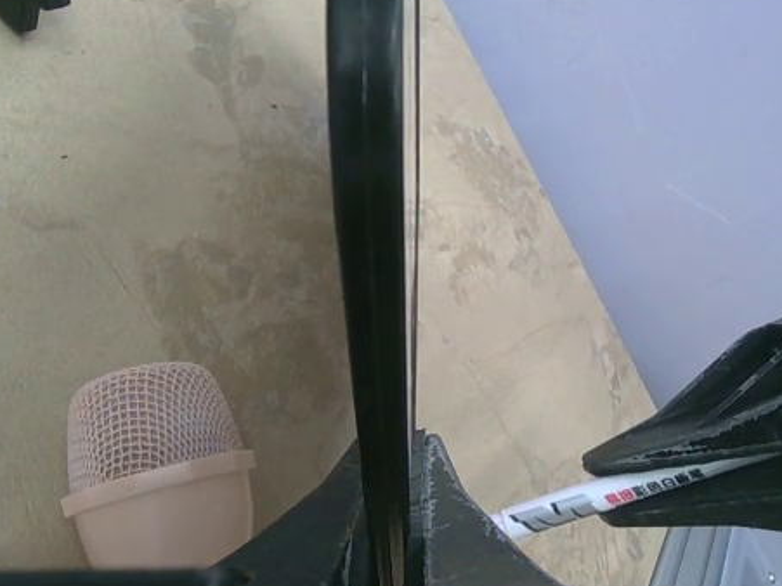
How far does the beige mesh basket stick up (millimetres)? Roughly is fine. approx. 49 mm
